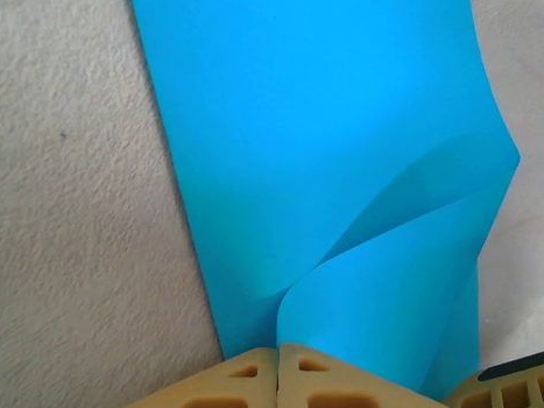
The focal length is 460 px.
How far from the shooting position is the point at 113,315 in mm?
77

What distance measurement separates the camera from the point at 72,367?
74mm

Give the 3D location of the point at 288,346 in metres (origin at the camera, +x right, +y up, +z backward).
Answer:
(0.003, -0.028, -0.089)

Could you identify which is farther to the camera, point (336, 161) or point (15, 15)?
point (336, 161)

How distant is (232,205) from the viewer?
89 millimetres

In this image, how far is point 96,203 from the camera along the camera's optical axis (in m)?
0.072

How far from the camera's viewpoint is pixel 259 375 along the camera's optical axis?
0.078 metres

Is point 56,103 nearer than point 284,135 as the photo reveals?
Yes

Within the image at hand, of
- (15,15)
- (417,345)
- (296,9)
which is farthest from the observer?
(417,345)

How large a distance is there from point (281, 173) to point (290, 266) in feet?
0.069

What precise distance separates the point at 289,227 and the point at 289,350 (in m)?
0.026

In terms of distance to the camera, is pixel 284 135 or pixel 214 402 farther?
pixel 284 135

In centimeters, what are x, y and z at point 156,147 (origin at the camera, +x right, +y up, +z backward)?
(-1.9, 1.0, -7.7)

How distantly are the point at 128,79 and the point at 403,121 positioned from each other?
0.245ft

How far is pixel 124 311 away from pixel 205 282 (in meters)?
0.016

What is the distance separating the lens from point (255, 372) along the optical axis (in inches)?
3.19

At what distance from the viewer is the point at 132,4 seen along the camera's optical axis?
7.0cm

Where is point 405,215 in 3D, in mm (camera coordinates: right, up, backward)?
(37, -3, -124)

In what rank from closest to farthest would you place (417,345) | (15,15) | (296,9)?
(15,15), (296,9), (417,345)

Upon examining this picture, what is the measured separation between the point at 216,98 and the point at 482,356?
145mm

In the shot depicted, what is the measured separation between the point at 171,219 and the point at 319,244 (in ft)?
0.128

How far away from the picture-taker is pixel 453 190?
0.452 ft

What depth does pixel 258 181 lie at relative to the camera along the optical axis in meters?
0.093
